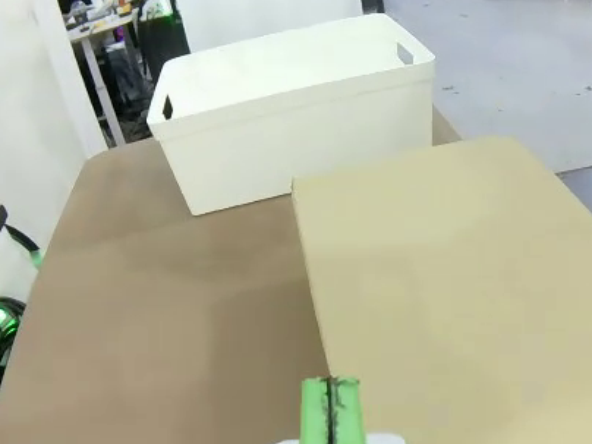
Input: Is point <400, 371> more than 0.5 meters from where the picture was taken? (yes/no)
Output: no
